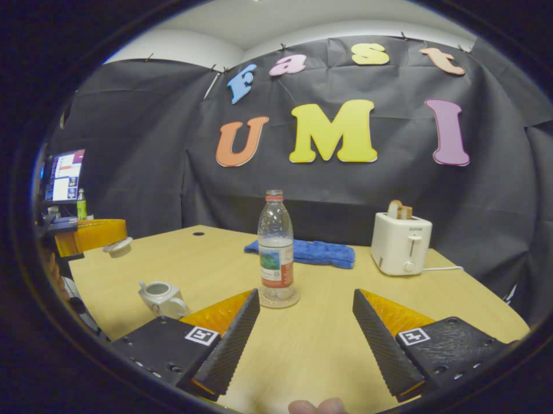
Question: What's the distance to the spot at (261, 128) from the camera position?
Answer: Approx. 88.8 centimetres.

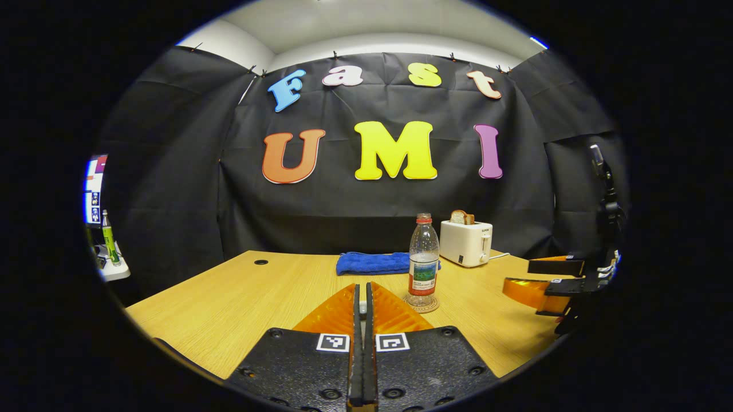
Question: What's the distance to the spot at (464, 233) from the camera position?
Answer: Approx. 49.6 centimetres.

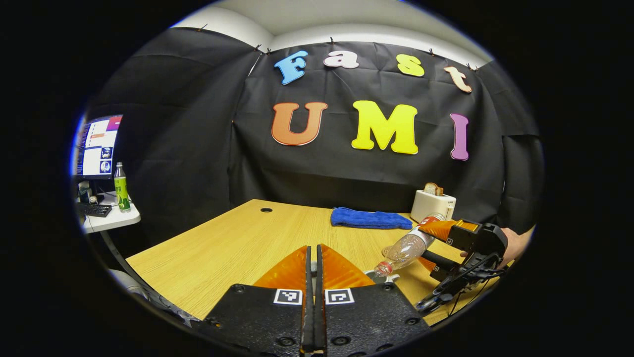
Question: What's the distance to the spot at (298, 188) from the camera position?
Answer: Approx. 77.3 centimetres.

